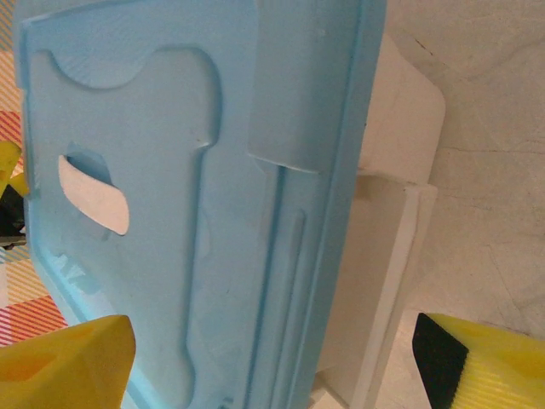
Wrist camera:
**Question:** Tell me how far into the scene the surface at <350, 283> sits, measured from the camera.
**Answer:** 0.116 m

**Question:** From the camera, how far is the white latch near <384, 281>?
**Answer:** 0.107 m

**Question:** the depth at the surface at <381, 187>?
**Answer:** 0.105 m

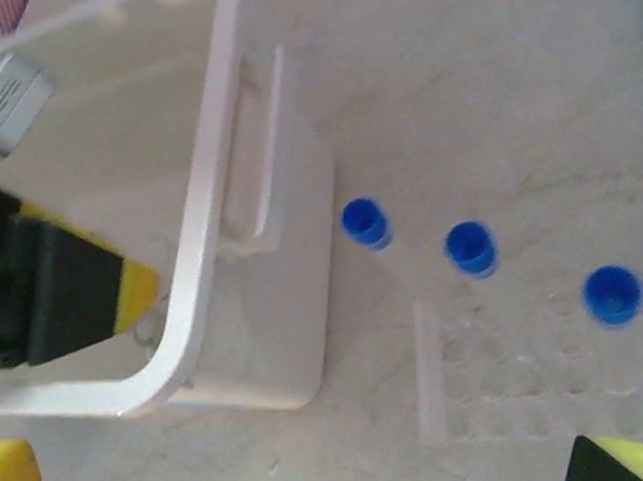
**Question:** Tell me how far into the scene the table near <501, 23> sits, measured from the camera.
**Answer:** 0.424 m

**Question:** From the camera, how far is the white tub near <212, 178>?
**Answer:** 0.256 m

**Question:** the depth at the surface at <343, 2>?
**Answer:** 0.502 m

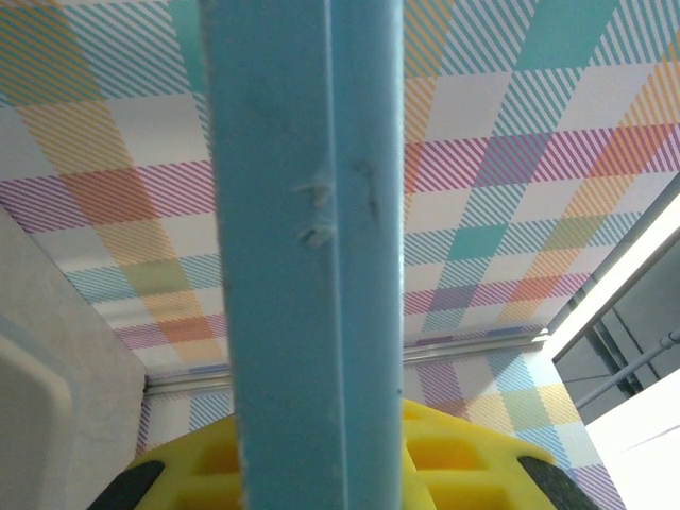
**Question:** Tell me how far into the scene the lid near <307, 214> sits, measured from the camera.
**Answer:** 0.046 m

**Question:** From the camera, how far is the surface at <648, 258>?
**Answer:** 2.139 m

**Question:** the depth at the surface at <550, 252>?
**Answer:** 0.760 m

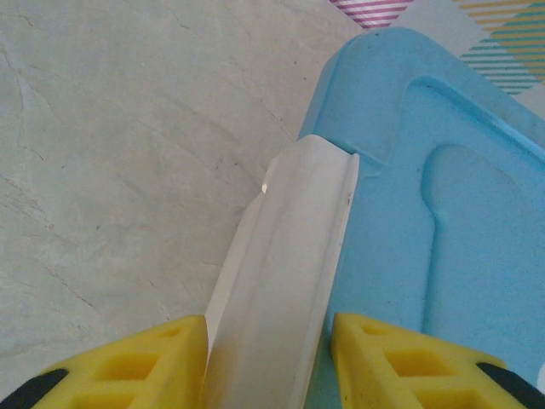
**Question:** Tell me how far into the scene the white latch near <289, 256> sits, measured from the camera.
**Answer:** 0.092 m

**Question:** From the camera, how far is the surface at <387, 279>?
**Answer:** 0.114 m

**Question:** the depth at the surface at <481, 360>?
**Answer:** 0.064 m

